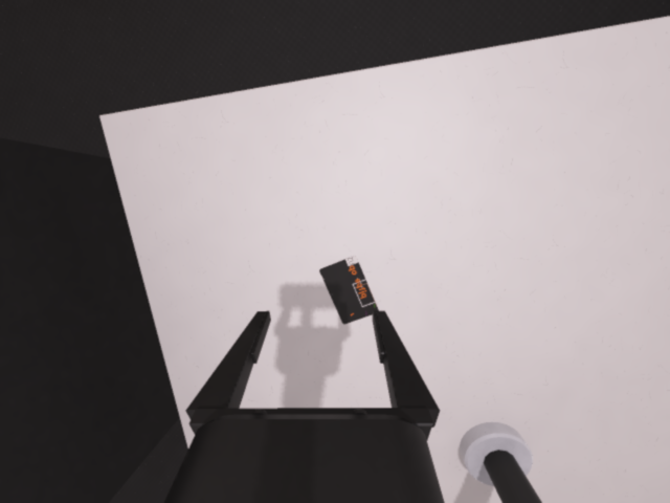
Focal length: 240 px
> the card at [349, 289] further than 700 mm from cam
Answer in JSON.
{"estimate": false}
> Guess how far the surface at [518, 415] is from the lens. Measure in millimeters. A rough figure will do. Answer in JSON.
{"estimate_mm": 337}
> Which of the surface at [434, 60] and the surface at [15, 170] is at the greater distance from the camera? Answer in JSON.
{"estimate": "surface at [15, 170]"}
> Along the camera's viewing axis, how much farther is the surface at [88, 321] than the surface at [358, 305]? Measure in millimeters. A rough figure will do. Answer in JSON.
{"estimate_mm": 133}
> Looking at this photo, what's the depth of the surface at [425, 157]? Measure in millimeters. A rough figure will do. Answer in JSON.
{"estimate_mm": 284}
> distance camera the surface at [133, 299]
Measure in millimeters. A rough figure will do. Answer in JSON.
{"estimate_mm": 552}
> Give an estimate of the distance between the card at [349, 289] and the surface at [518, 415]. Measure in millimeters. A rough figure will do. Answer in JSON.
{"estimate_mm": 300}
